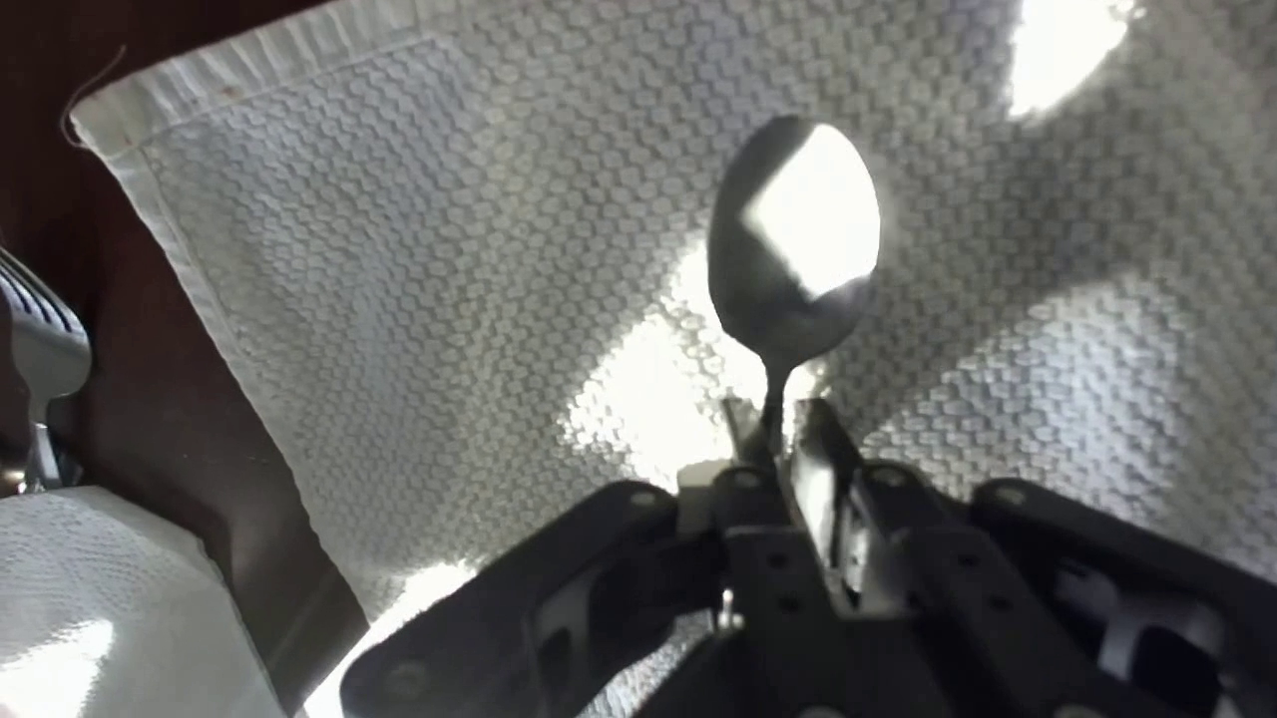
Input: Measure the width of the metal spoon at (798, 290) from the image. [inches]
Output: 1.2
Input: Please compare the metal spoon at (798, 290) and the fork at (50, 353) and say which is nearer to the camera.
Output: metal spoon
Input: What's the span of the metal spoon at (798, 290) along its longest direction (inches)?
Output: 1.9
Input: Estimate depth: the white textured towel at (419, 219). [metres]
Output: 0.171
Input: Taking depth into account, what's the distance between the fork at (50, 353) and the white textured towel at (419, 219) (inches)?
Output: 5.6
